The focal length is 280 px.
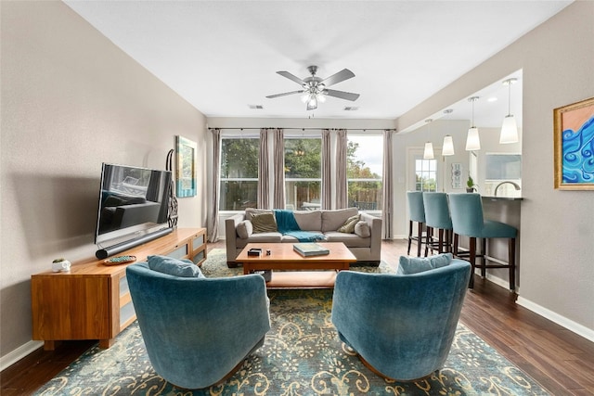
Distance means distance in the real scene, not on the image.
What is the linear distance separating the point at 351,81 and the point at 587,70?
2.39 meters

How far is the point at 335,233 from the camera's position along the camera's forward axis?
173 inches

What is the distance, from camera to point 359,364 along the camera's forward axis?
6.03ft

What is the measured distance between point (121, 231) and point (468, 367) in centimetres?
310

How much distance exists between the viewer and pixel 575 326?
2238 millimetres

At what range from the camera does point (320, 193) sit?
6.08 m

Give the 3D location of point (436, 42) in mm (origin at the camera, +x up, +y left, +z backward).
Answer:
(1586, -1421, -2814)

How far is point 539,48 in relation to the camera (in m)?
2.54

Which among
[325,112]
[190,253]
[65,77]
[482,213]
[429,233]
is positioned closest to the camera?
[65,77]

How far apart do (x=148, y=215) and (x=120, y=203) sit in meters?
0.63

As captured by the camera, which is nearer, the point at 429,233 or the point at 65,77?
the point at 65,77

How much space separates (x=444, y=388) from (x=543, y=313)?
64.2 inches

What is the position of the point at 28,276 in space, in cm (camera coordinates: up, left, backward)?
(-56, 192, -198)

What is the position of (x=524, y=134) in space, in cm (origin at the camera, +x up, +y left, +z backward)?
(63, -225, -273)

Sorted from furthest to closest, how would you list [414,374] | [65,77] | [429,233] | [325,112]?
1. [325,112]
2. [429,233]
3. [65,77]
4. [414,374]

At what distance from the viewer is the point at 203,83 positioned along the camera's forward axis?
13.1 ft

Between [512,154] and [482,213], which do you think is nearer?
[482,213]

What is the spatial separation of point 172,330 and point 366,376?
119 centimetres

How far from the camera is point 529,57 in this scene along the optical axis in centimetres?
266

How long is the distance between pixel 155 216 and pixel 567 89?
429cm

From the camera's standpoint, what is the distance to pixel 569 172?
229cm

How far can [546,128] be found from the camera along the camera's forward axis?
2.51m

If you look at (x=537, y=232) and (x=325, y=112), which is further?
(x=325, y=112)
